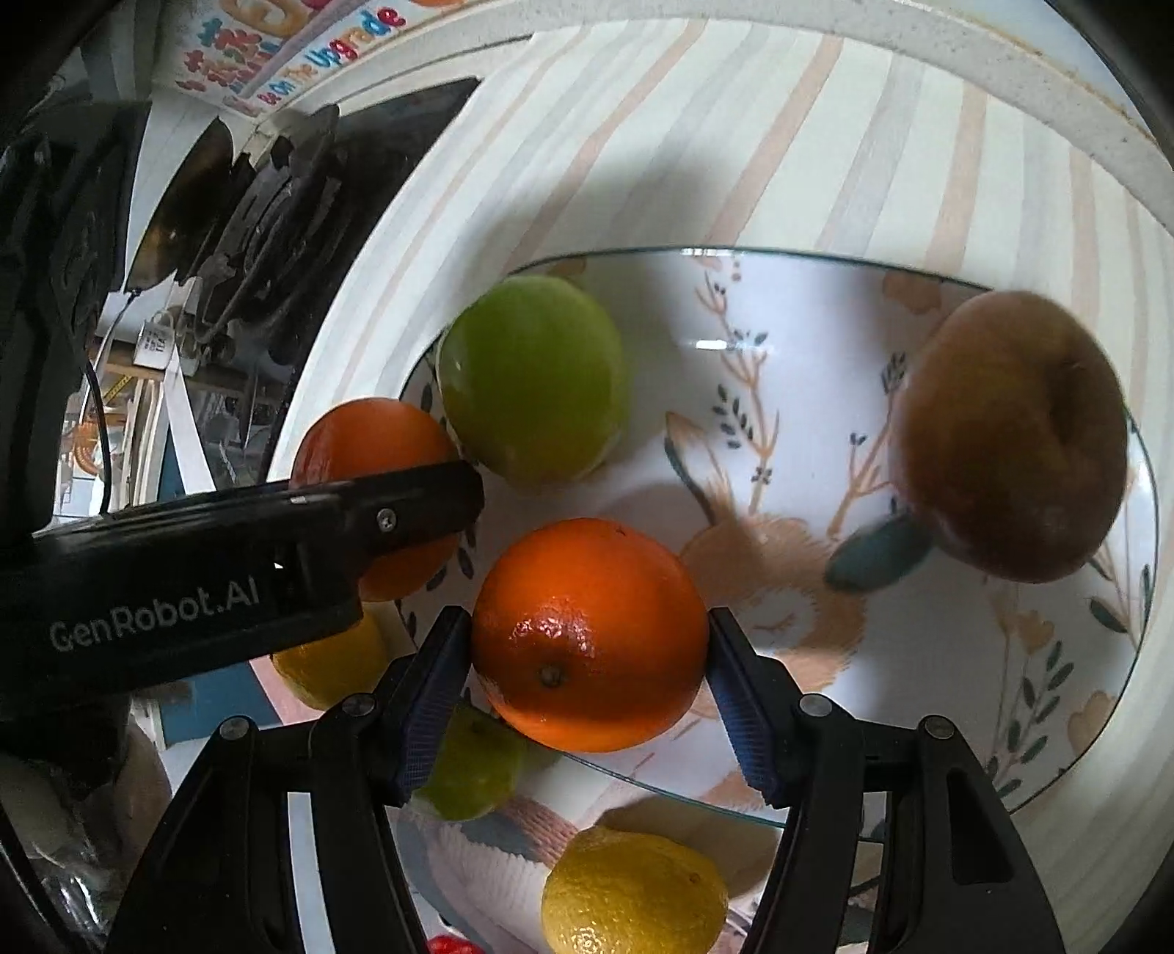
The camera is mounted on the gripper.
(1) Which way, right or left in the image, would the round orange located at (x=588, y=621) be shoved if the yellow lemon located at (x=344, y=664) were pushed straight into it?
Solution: right
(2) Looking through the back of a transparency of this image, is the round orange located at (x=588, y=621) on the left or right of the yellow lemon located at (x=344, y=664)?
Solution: left
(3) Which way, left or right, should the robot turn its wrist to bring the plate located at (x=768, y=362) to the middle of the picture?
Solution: right
